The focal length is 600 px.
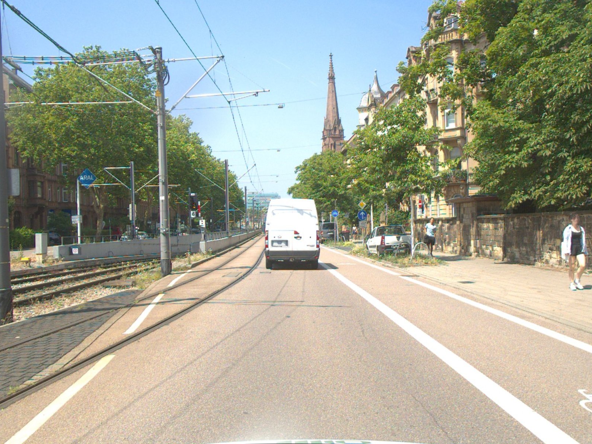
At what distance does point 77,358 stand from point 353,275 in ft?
43.6

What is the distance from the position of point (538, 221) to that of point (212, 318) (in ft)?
46.1

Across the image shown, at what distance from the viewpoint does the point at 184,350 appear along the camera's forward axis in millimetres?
7435

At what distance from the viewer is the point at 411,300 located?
1253cm

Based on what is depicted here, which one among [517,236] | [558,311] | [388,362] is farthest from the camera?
[517,236]

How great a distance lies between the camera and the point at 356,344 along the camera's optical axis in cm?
787

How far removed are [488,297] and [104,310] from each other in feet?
26.4

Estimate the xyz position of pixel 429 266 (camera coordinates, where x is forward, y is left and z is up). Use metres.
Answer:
(22.54, -5.03, -1.59)

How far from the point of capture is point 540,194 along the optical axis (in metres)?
19.3

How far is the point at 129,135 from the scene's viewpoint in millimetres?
63670

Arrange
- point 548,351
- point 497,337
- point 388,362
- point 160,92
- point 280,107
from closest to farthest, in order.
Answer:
1. point 388,362
2. point 548,351
3. point 497,337
4. point 160,92
5. point 280,107

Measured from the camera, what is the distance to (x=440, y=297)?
43.4ft

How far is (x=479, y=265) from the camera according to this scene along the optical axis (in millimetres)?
21645

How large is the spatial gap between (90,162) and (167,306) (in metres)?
56.6

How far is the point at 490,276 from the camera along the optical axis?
1777 centimetres

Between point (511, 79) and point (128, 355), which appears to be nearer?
point (128, 355)

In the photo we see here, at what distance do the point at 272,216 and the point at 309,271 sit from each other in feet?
7.61

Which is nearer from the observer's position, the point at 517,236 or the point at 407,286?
the point at 407,286

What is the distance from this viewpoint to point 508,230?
23113 millimetres

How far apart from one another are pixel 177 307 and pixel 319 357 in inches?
217

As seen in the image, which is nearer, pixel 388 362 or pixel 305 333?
pixel 388 362

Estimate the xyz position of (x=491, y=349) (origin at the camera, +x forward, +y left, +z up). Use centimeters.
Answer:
(761, -248, -154)

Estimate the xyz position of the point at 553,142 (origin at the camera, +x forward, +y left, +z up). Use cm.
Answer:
(1721, -740, 218)
